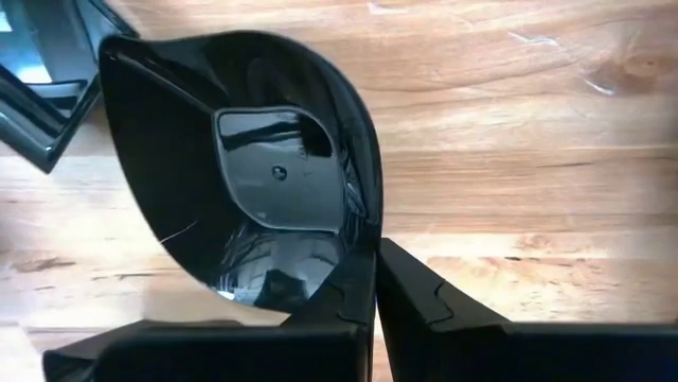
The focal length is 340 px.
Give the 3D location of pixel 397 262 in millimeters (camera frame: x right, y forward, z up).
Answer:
(13, 84, -17)

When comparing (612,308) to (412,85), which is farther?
(612,308)

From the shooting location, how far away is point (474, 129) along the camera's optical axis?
11.3 cm

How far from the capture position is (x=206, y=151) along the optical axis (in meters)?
0.120

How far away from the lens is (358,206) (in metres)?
0.117

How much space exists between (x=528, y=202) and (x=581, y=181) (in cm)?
1.8

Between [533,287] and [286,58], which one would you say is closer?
[286,58]

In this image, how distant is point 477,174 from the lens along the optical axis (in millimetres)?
120

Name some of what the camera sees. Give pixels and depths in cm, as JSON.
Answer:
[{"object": "wavy-rimmed mini plate", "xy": [249, 181], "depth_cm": 12.3}]

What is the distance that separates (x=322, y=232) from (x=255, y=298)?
1.59 inches

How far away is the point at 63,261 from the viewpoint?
15.5cm

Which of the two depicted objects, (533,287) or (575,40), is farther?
(533,287)

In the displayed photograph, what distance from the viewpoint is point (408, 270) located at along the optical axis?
80 millimetres

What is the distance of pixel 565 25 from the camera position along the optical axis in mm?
98

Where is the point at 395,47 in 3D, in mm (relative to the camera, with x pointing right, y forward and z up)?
(15, 105, 44)

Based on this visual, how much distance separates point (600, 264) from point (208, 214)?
151 millimetres

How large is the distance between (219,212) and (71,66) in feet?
0.221

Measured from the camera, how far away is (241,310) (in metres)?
0.158
